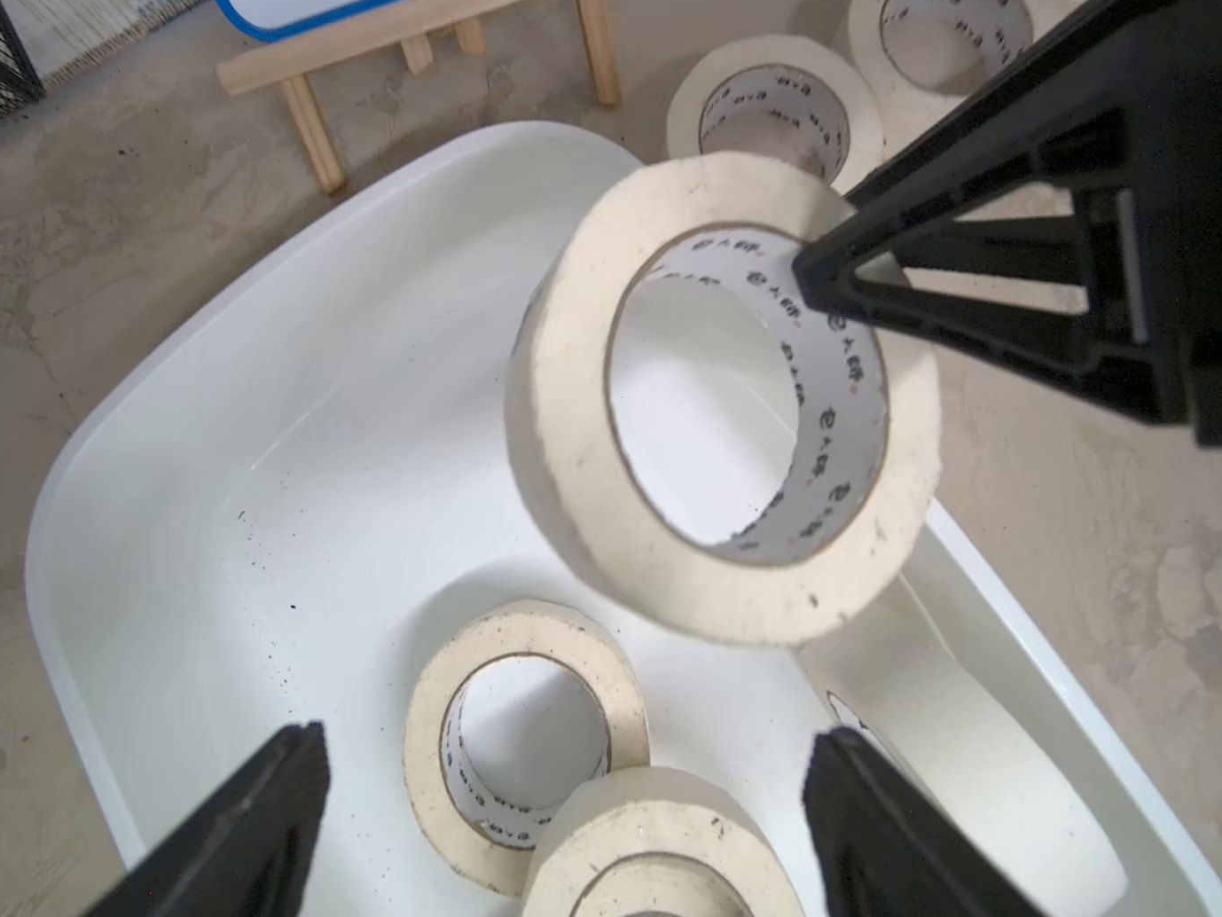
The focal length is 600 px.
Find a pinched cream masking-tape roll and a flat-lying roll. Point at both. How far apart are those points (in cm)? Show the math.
Pinched cream masking-tape roll: at (649, 842), depth ≈ 23.5 cm
Flat-lying roll: at (1022, 809), depth ≈ 20.2 cm
Difference in the image plane ≈ 12.7 cm
Depth difference = 23.5 - 20.2 = 3.3 cm
Distance = sqrt(difference in the image plane^2 + depth difference^2) = sqrt(12.7^2 + 3.3^2) = 13.1 cm
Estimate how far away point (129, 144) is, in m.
0.376
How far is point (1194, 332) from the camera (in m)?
0.100
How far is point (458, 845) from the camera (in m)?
0.270
